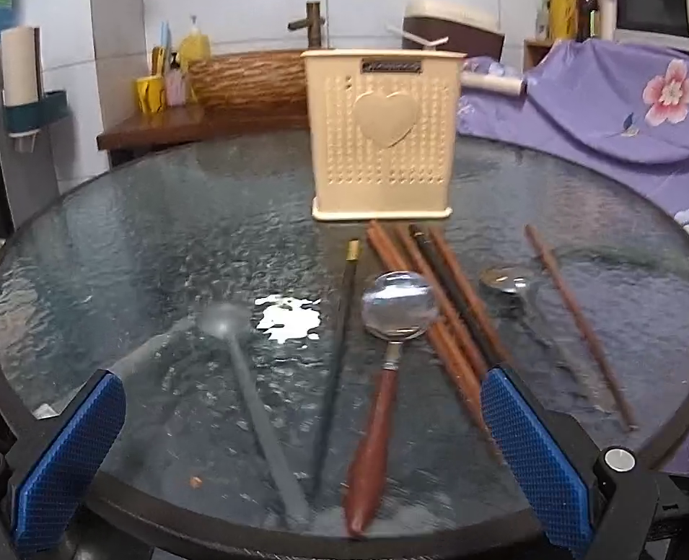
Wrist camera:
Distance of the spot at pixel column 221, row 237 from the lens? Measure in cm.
38.9 cm.
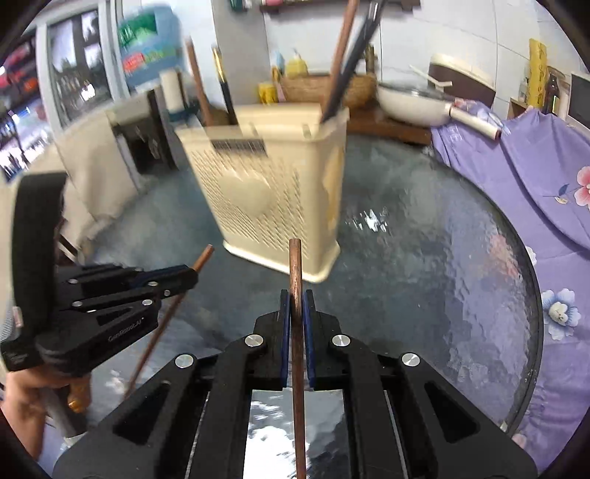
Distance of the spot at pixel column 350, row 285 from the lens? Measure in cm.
22.7 cm.
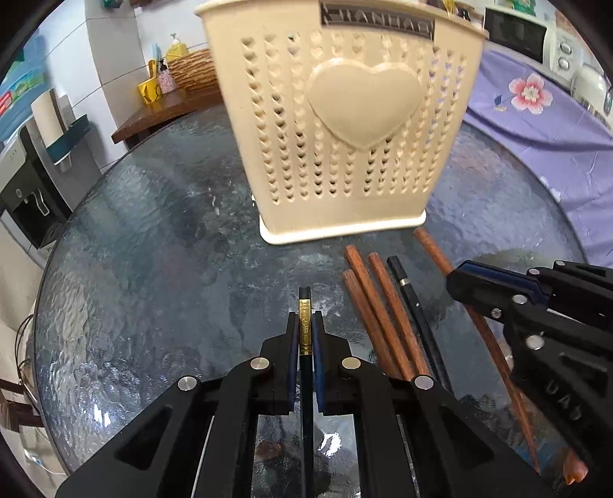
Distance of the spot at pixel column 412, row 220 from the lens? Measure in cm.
17.1 cm.
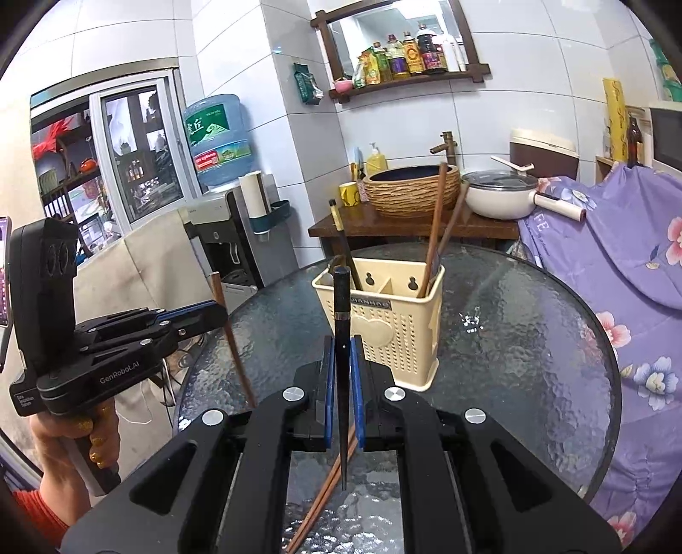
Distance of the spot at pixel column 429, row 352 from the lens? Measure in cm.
28.2 cm.
